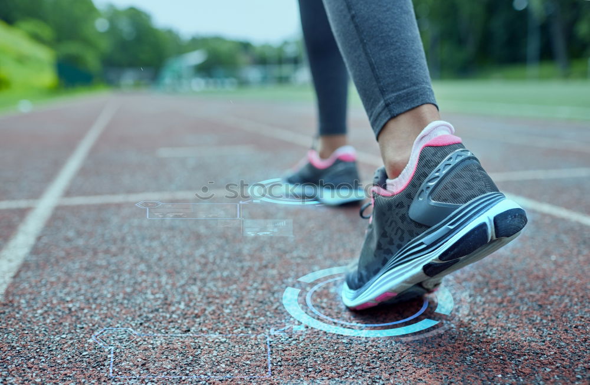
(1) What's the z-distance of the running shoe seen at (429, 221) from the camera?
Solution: roughly 81.7 cm
